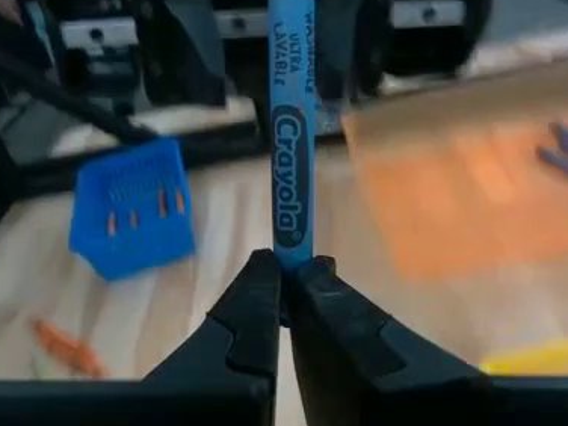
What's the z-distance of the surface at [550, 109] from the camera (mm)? It's about 516mm away.
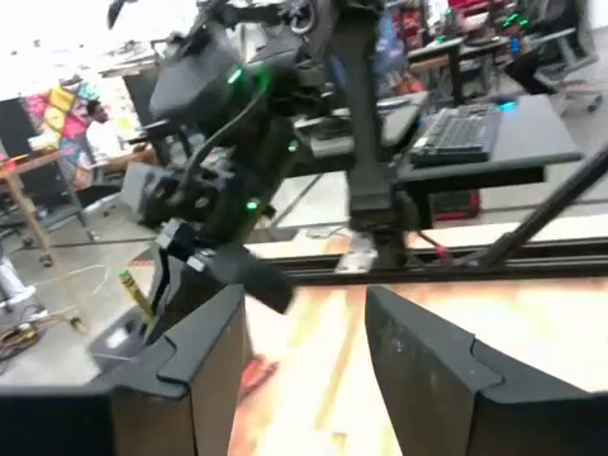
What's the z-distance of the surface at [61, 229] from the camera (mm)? It's about 4766mm away.
